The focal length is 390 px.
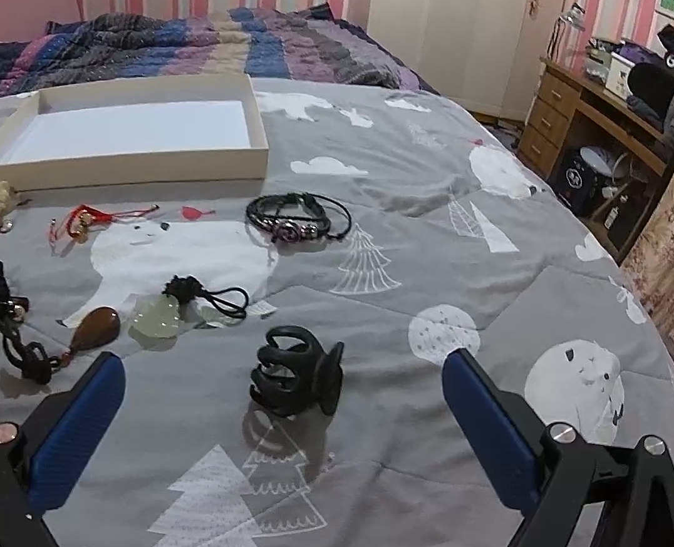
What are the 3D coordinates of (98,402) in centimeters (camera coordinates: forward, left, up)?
(8.5, 6.2, -3.6)

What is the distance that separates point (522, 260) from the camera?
1.119 ft

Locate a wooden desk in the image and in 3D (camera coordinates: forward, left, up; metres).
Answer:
[592, 108], at (1.643, -1.448, 0.842)

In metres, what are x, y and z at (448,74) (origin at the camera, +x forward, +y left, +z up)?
(2.464, -0.856, 1.413)

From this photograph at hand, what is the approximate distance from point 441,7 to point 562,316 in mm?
2606

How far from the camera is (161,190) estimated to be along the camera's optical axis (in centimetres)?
32.2

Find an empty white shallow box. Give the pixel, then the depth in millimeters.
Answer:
(131, 168), 307 millimeters

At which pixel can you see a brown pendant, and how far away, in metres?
(95, 328), 0.203 metres

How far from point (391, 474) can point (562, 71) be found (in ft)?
7.954

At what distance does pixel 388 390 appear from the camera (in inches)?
8.88

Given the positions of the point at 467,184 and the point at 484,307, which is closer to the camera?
the point at 484,307

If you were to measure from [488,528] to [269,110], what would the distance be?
0.507 metres

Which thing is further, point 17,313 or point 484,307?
point 484,307

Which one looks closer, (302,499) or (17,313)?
(302,499)

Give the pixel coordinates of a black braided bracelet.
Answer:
(297, 215)

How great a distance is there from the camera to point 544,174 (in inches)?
84.72

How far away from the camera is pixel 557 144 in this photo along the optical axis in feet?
6.512

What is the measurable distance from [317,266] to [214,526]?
19.4 cm

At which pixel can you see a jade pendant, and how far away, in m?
[158,319], 0.225 m

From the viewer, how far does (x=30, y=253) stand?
23.7 cm

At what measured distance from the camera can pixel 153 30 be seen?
145.6cm

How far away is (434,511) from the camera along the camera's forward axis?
0.574ft
